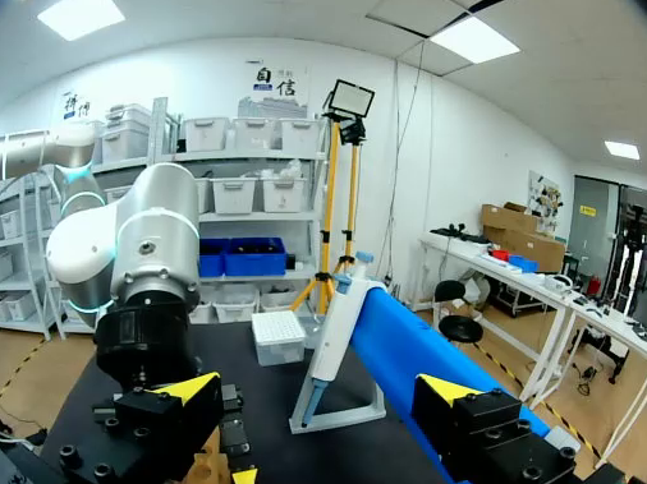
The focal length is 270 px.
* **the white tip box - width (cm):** 11
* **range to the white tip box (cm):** 56
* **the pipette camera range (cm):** 27
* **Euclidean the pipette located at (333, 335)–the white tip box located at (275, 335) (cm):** 31
